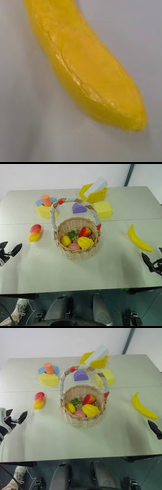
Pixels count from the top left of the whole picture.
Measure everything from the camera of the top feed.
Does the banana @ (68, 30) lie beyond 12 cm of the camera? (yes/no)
Yes

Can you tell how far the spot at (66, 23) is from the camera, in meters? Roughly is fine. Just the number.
0.18

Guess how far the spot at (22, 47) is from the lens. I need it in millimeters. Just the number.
188

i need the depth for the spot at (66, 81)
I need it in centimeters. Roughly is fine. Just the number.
17

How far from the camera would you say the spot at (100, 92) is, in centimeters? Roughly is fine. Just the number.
16

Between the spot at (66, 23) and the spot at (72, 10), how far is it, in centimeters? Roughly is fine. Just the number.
1

